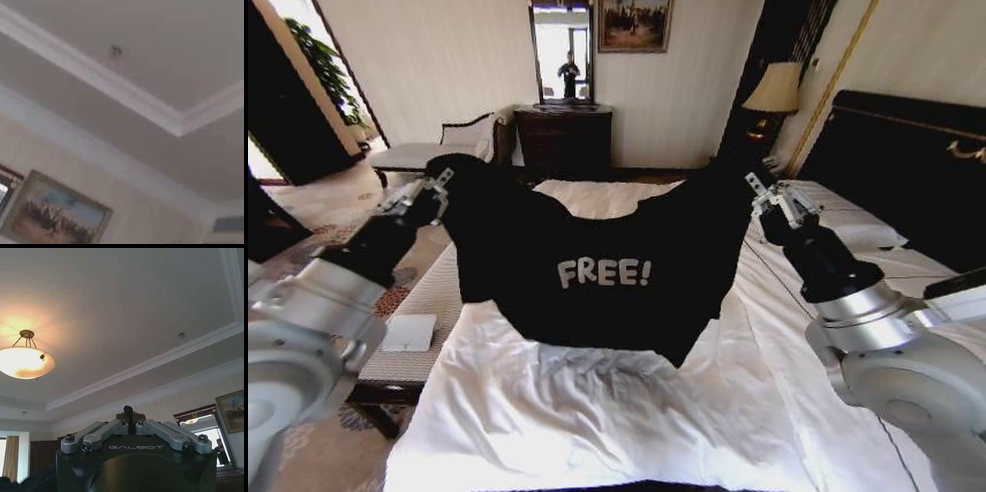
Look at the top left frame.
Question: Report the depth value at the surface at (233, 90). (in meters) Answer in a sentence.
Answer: The z-distance from the camera to the surface at (233, 90) is 2.40 meters.

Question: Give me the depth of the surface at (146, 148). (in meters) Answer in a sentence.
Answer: The surface at (146, 148) lies at roughly 3.45 meters from the camera.

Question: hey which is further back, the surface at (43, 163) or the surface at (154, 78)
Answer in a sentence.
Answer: Checking the surface at (43, 163) against the surface at (154, 78), the farther from the camera turns out to be the surface at (43, 163).

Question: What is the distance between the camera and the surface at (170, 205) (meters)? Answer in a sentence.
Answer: The surface at (170, 205) appears at a camera distance of 3.87 meters.

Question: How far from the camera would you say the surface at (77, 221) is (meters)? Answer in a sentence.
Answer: Seen from the camera, the surface at (77, 221) lies at a depth of 3.53 meters.

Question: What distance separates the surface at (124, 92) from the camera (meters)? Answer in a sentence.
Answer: The surface at (124, 92) sits 2.89 meters from the camera.

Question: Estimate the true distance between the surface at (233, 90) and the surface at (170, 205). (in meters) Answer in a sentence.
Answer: A string stretched from the surface at (233, 90) to the surface at (170, 205) would measure 1.74 meters.

